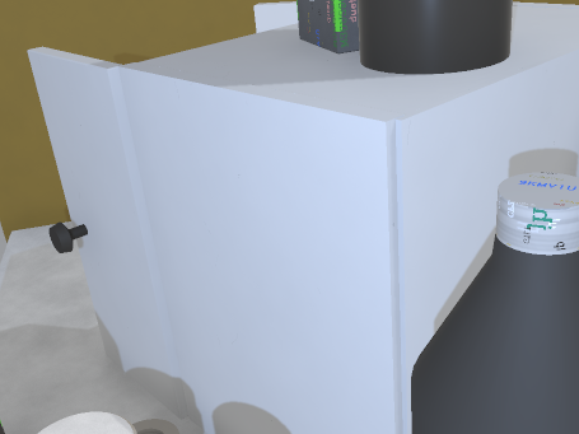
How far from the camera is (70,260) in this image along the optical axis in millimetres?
914

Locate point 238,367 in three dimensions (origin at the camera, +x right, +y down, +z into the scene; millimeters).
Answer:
(-37, 109, 499)

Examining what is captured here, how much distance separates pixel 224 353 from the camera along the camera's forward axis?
0.508 meters

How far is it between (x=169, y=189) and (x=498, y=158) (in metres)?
0.223

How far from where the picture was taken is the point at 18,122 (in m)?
0.963

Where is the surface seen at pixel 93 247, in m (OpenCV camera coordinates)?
(-0.174, 0.027, 0.618)

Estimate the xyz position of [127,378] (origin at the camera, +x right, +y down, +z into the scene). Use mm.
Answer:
(-157, 157, 667)

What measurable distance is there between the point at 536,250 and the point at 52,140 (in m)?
0.483

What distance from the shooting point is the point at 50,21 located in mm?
922

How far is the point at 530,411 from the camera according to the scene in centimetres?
21.8

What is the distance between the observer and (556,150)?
0.418m

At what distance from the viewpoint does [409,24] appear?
375 mm

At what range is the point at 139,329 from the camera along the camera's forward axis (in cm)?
60.0

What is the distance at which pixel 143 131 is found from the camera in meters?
0.482
